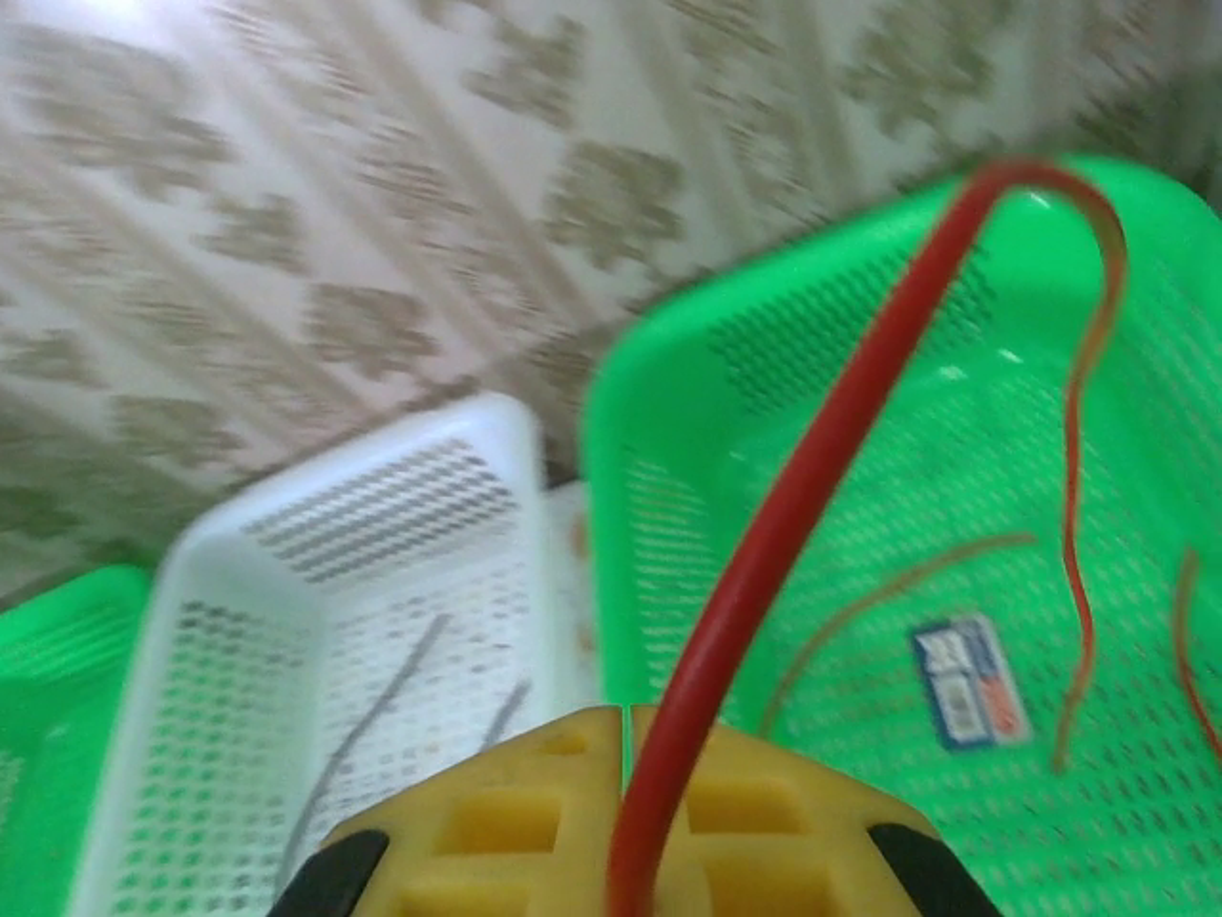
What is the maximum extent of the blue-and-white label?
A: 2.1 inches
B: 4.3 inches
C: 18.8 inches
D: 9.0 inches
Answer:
A
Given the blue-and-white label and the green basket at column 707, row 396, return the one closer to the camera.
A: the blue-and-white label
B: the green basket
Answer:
A
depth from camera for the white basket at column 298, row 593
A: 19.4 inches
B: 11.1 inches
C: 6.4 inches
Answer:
A
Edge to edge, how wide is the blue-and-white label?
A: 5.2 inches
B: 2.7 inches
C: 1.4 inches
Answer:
C
